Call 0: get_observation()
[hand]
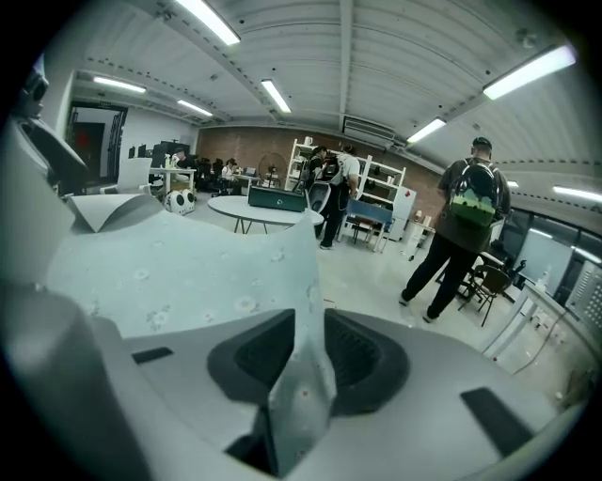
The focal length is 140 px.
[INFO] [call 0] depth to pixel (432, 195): 3.39 meters
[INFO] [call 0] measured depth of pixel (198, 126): 3.87 meters
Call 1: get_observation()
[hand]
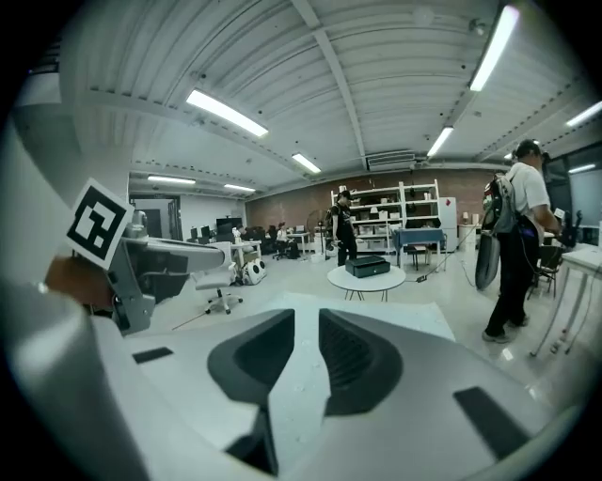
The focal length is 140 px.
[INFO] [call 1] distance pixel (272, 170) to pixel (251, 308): 3.99 meters
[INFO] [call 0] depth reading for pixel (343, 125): 3.16 meters
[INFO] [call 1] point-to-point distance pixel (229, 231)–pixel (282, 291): 1.76 meters
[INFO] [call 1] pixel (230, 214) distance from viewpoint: 5.82 meters
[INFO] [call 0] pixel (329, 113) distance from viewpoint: 2.77 meters
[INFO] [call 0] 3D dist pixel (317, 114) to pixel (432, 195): 4.09 meters
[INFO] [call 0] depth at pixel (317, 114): 3.15 meters
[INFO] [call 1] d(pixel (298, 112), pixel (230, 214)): 5.19 meters
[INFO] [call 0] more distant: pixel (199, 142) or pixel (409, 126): Pixel (199, 142)
